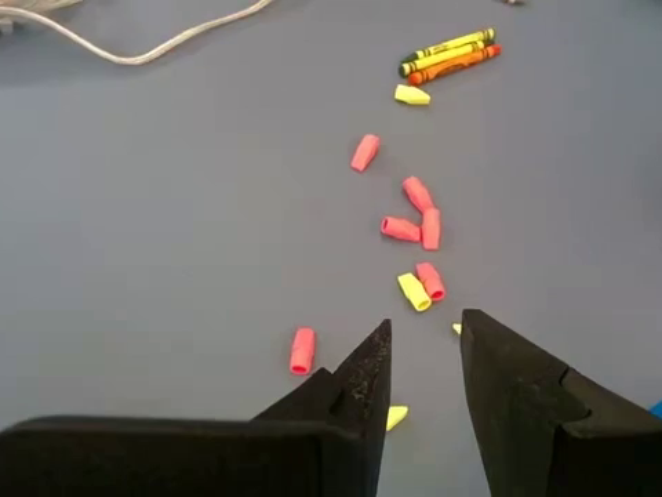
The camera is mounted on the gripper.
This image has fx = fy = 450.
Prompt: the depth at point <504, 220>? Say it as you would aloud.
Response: two hundred eighty-nine millimetres

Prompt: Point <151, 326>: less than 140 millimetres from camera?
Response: no

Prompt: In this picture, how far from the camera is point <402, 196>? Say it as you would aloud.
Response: two hundred ninety-four millimetres

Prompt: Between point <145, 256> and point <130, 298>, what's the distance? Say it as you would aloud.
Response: twenty-seven millimetres

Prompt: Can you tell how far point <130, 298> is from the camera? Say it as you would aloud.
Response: two hundred fifty-nine millimetres

